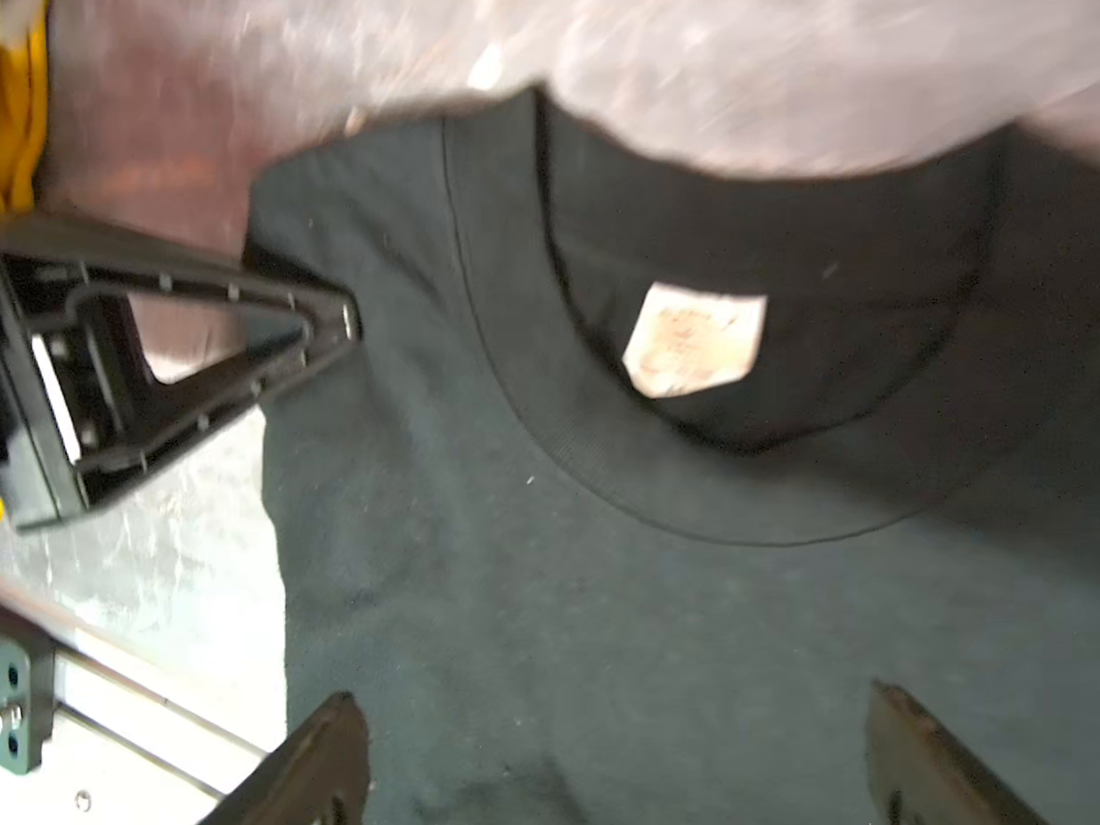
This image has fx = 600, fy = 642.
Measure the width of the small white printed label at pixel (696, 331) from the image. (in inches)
1.4 inches
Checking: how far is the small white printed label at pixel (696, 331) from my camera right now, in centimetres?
16.9 centimetres
